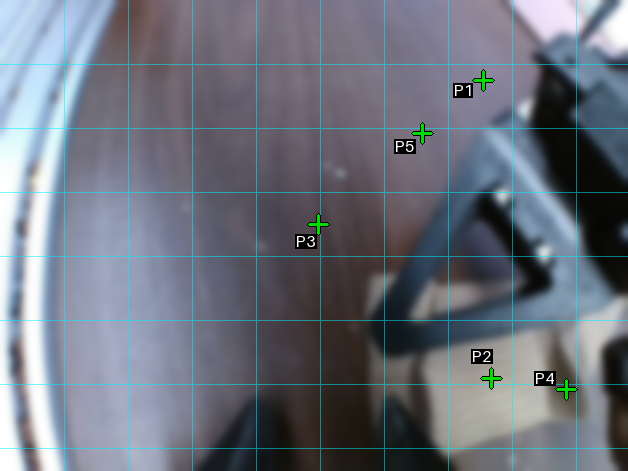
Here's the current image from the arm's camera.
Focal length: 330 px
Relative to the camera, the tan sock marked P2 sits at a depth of 5.3 in.
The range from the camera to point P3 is 5.5 in.
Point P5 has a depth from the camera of 7.0 in.
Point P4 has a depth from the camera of 5.5 in.
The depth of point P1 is 9.0 in.
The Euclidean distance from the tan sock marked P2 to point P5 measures 5.3 in.
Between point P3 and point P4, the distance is 6.6 in.
